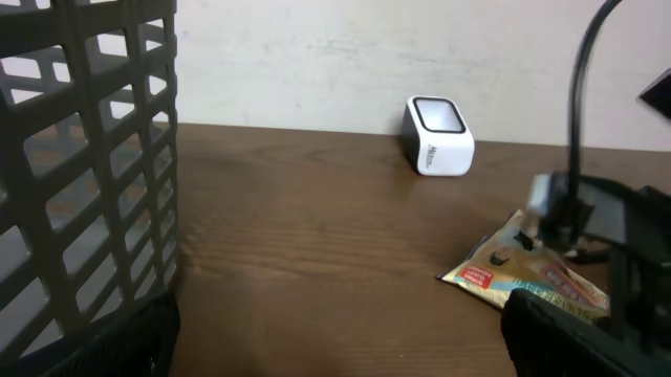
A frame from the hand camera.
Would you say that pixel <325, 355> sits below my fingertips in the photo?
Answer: Yes
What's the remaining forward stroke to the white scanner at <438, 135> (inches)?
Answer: 15.5 in
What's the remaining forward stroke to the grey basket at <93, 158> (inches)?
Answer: 2.2 in
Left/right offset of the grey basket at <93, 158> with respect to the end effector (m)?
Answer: 0.096 m left
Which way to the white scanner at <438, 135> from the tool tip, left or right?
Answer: Right
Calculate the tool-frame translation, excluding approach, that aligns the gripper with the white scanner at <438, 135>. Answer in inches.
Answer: 5.6 in right, 2.8 in down
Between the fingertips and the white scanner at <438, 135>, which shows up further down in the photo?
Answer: The fingertips
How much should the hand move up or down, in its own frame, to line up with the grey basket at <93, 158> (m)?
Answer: 0.024 m up
